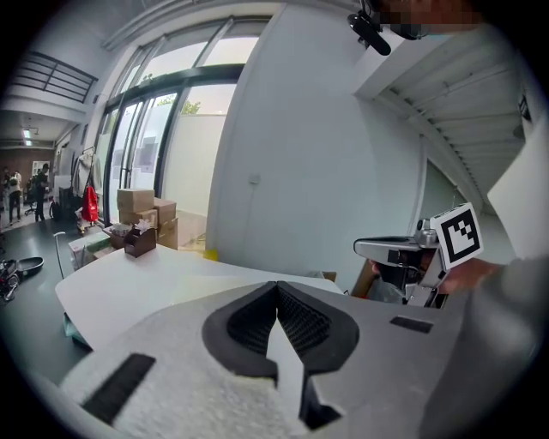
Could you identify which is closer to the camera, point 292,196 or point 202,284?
point 202,284

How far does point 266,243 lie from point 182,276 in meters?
0.772

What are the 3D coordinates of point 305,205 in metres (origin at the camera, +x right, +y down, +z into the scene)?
(0.264, -0.113, 1.100)

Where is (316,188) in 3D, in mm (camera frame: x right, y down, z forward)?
(360, -261, 1075)

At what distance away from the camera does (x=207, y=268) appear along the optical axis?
1.816 feet

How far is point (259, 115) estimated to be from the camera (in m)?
0.960

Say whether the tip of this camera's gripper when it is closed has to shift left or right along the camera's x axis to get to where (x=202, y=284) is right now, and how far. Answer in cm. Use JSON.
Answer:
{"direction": "left", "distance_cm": 29.8}

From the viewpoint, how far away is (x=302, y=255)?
3.876 ft

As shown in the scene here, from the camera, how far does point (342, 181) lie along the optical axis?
106.5 cm

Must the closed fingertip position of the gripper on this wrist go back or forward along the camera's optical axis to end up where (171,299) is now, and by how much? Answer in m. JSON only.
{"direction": "forward", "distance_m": 0.215}

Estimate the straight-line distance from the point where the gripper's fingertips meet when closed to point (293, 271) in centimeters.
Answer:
121.0

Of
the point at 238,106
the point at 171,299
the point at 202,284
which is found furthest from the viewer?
the point at 238,106

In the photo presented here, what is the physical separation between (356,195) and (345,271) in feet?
2.589

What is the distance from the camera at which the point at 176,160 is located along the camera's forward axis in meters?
1.326

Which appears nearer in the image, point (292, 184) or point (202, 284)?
point (202, 284)

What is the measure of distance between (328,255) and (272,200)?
76.5 cm

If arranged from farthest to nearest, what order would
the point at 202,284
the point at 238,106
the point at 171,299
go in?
1. the point at 238,106
2. the point at 202,284
3. the point at 171,299

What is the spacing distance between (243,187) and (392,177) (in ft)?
4.971

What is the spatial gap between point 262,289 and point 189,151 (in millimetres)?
1824

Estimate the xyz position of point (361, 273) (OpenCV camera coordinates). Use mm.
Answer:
(971, 628, 1235)

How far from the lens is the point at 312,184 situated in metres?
1.070

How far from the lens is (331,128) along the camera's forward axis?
0.978 m

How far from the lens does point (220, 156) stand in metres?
1.006

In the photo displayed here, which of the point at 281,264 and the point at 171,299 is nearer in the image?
the point at 171,299

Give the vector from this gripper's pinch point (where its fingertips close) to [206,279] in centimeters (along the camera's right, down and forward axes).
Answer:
(-30.1, 20.6, 37.4)

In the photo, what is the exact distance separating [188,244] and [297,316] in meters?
1.926

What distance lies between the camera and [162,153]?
1231mm
